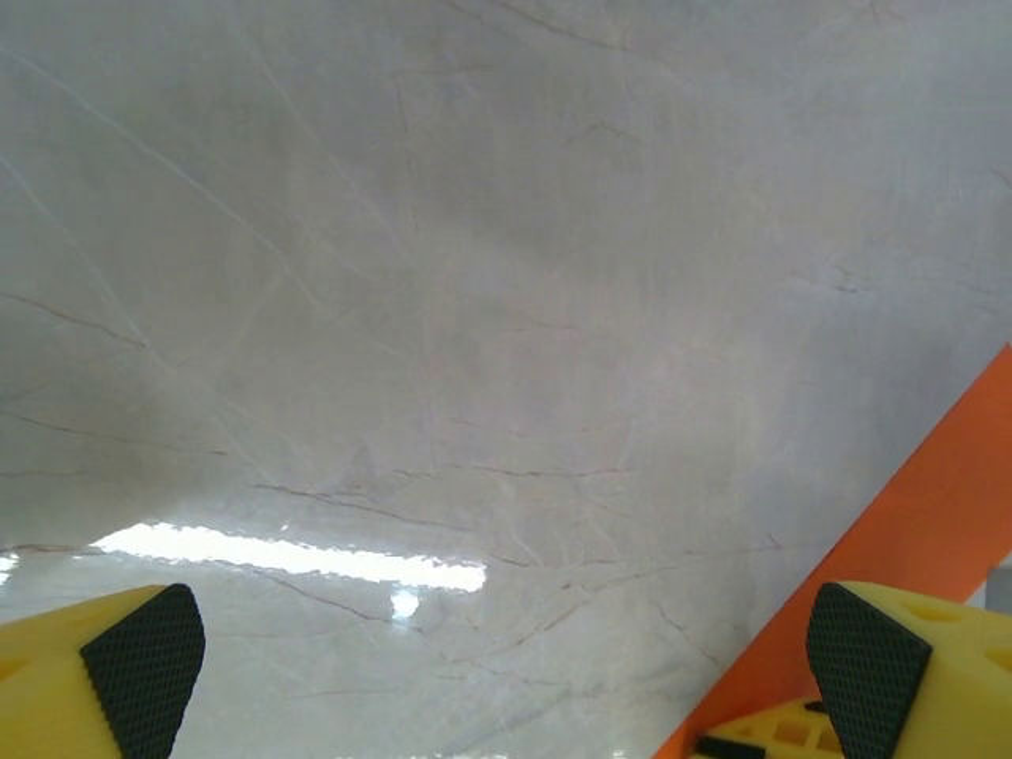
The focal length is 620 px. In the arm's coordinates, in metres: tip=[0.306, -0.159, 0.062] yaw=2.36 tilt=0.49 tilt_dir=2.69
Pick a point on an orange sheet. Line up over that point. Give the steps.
Orange sheet: pixel (933, 533)
Spot straight below the gripper: (405, 493)
Error right in the picture ≈ 0.201 m
Error up in the picture ≈ -0.063 m
Picture right, in the arm's axes = (cos(yaw), sin(yaw)) = (cos(2.36), sin(2.36)) = (-0.710, 0.704)
Picture up, in the arm's axes = (-sin(yaw), cos(yaw)) = (-0.704, -0.710)
Move = error right × picture right + error up × picture up = 0.201 × (-0.710, 0.704) + (-0.063) × (-0.704, -0.710) = (-0.098, 0.186) m
Goal = tip + move = (0.306, -0.159) + (-0.098, 0.186) = (0.208, 0.027) m
Distance to move = √((-0.098)² + 0.186²) = 0.210 m
Lined up to begin with (within 0.02 m)? 0.210 ≥ 0.02, so no
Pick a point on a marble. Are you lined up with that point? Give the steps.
Marble: pixel (479, 339)
Spot straight below the gripper: (405, 493)
Error right in the picture ≈ 0.017 m
Error up in the picture ≈ 0.031 m
Picture right, in the arm's axes = (cos(yaw), sin(yaw)) = (cos(2.36), sin(2.36)) = (-0.710, 0.704)
Picture up, in the arm's axes = (-sin(yaw), cos(yaw)) = (-0.704, -0.710)
Move = error right × picture right + error up × picture up = 0.017 × (-0.710, 0.704) + 0.031 × (-0.704, -0.710) = (-0.034, -0.010) m
Goal = tip + move = (0.306, -0.159) + (-0.034, -0.010) = (0.272, -0.169) m
Distance to move = √((-0.034)² + (-0.010)²) = 0.035 m
Lined up (within 0.02 m)? 0.035 ≥ 0.02, so no
